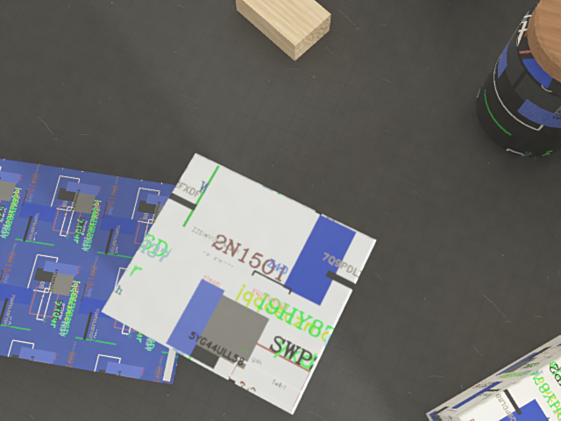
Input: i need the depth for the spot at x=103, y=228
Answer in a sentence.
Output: The camera's distance to the spot at x=103, y=228 comes out to 39.5 cm.
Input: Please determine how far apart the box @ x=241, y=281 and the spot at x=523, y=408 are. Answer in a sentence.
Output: The distance separating the box @ x=241, y=281 and the spot at x=523, y=408 is roughly 19.0 cm.
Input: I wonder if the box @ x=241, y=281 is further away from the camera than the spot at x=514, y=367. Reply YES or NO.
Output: NO
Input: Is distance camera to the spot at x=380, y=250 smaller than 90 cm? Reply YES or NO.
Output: YES
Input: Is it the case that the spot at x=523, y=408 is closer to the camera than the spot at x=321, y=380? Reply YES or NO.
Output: YES
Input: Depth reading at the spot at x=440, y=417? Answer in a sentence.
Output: The spot at x=440, y=417 appears at a camera distance of 35.7 cm.
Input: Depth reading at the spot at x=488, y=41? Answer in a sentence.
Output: The distance from the camera to the spot at x=488, y=41 is 47.4 cm.
